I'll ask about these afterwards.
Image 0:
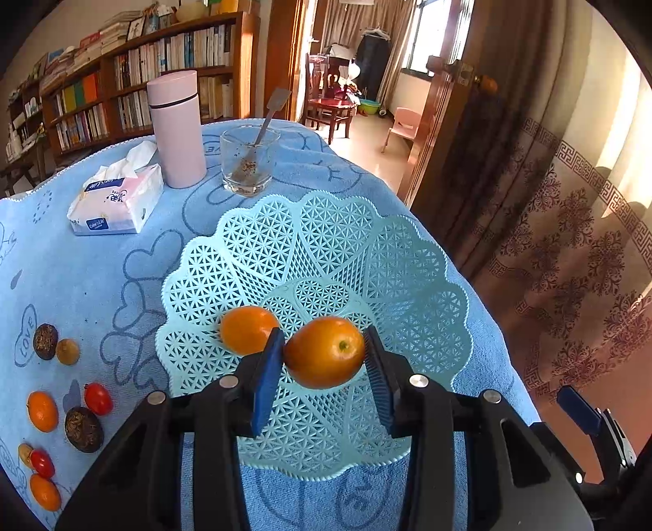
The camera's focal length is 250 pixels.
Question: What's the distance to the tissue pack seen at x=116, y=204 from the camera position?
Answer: The range from the camera to the tissue pack seen at x=116, y=204 is 204 mm.

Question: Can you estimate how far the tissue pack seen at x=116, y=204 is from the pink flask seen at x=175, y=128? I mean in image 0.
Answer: The Euclidean distance from the pink flask seen at x=175, y=128 to the tissue pack seen at x=116, y=204 measures 114 mm.

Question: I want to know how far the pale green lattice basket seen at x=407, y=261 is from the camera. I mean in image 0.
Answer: The pale green lattice basket seen at x=407, y=261 is at a depth of 206 mm.

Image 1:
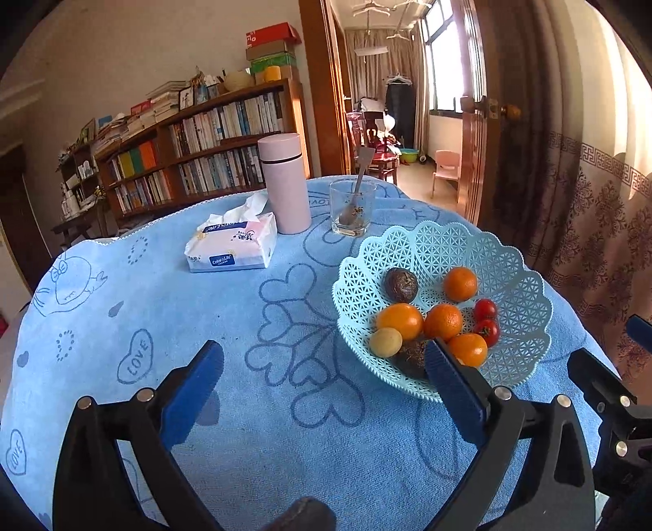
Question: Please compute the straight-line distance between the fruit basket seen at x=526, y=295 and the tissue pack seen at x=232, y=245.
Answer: In the real scene, the fruit basket seen at x=526, y=295 and the tissue pack seen at x=232, y=245 are separated by 358 mm, point to point.

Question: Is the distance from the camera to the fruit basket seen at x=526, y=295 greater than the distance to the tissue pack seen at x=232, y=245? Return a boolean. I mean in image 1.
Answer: false

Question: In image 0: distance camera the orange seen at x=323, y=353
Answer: Looking through the camera, the orange seen at x=323, y=353 is about 95 mm away.

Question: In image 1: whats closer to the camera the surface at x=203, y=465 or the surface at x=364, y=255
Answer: From the camera's viewpoint, the closer of the surface at x=203, y=465 and the surface at x=364, y=255 is the surface at x=203, y=465.

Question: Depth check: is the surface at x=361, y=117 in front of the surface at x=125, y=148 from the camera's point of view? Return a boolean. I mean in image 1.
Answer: false

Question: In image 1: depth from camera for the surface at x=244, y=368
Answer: The surface at x=244, y=368 lies at roughly 221 mm from the camera.

